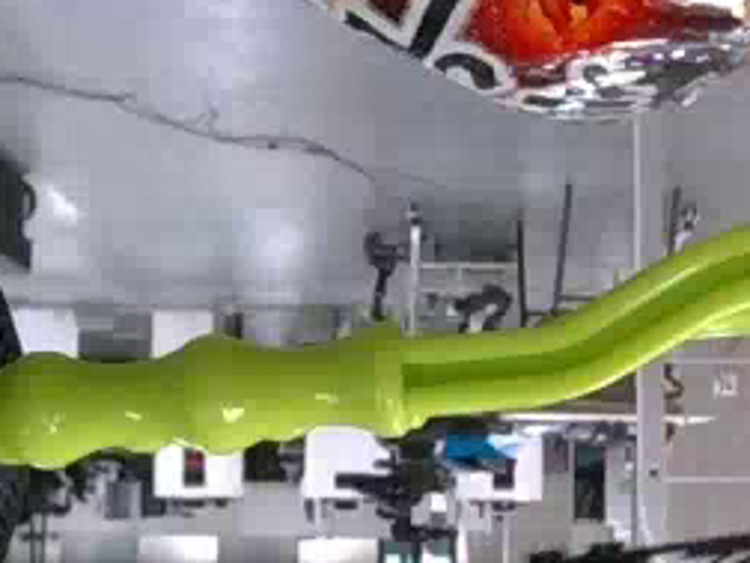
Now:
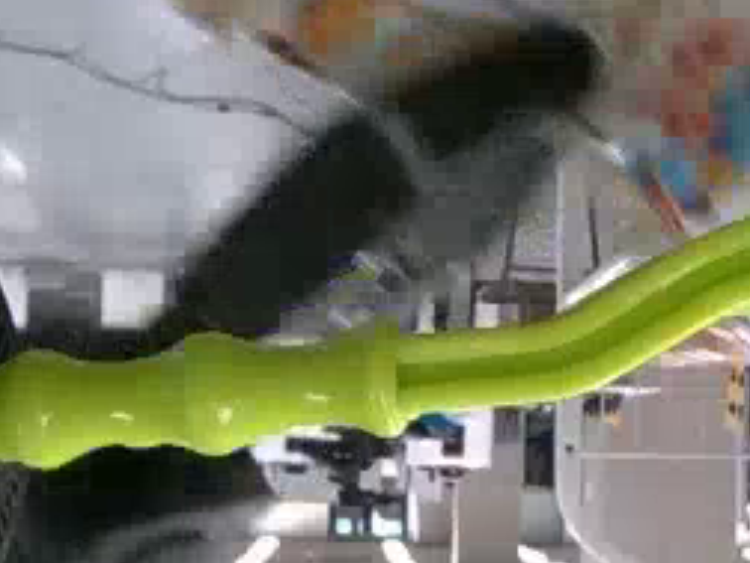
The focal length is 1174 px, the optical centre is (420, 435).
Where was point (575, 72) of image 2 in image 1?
moved
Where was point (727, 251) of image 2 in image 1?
moved
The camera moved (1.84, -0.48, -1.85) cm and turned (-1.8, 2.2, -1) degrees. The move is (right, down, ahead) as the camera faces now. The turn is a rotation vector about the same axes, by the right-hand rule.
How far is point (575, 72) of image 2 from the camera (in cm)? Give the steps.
Same point in image 1: it moved, so can't triangulate
Depth by eye ≈ 19.9 cm
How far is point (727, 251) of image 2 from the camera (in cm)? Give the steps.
Same point in image 1: it moved, so can't triangulate
Depth by eye ≈ 13.9 cm
